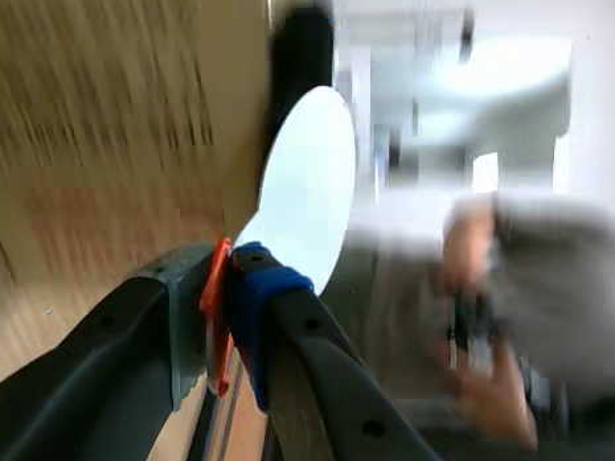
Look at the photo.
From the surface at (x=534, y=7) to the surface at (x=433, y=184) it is 87 centimetres.
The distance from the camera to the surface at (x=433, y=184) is 251 centimetres.
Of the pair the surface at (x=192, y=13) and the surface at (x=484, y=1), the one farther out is the surface at (x=484, y=1).
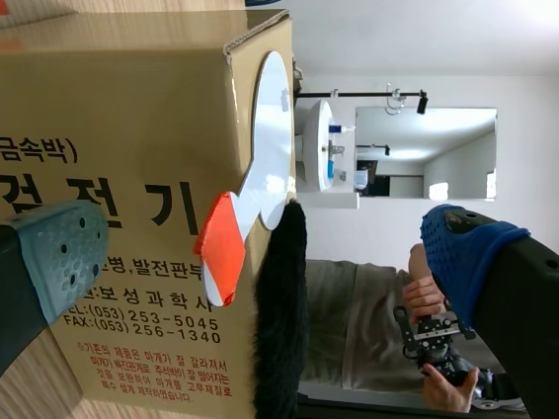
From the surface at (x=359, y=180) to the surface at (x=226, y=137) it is 248 centimetres.
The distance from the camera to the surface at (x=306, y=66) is 237 centimetres.
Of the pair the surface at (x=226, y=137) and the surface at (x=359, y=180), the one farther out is the surface at (x=359, y=180).
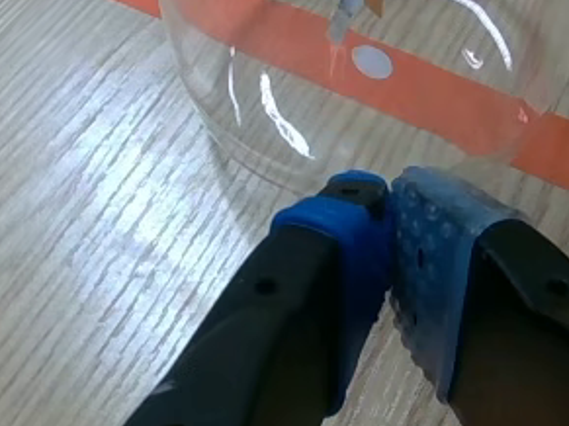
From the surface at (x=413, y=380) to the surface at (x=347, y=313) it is 4 centimetres.
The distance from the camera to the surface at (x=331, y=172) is 19 centimetres.
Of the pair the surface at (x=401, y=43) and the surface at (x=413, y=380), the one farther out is the surface at (x=401, y=43).
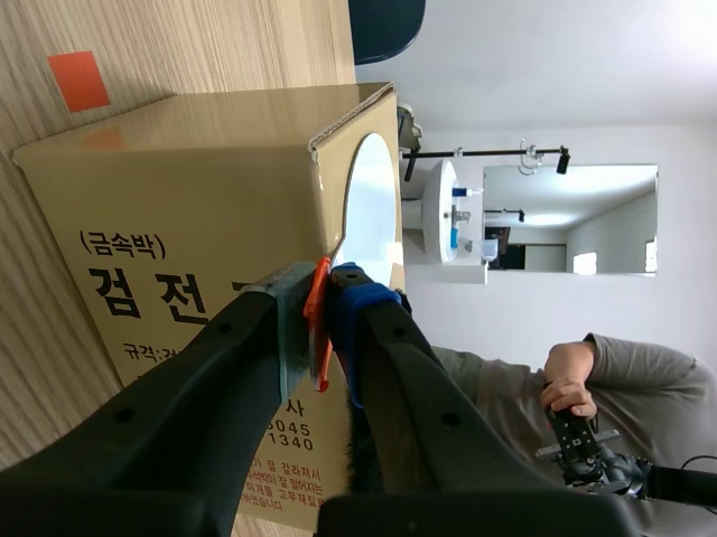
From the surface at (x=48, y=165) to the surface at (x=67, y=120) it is 3 centimetres.
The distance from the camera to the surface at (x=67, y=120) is 16 centimetres.
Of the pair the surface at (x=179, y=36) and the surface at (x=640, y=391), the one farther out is the surface at (x=640, y=391).
